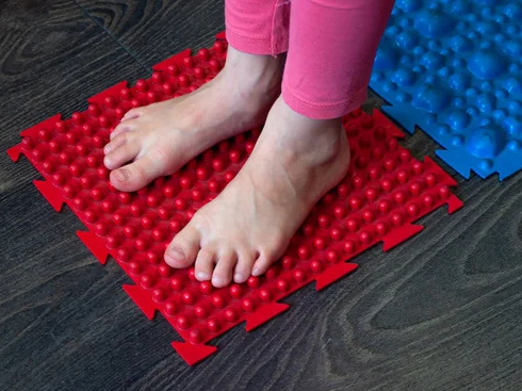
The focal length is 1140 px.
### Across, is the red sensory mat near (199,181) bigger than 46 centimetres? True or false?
False.

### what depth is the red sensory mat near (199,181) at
Approximately 90.8 centimetres.

